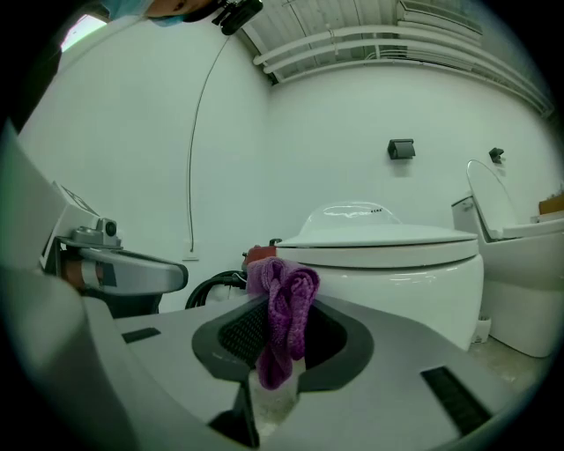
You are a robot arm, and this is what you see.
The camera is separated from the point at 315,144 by 1014 millimeters.
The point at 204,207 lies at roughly 640 millimeters from the camera.
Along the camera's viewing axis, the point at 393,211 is 715 millimeters out.
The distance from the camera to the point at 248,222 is 962 millimeters.
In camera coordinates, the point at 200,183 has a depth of 625 millimeters.
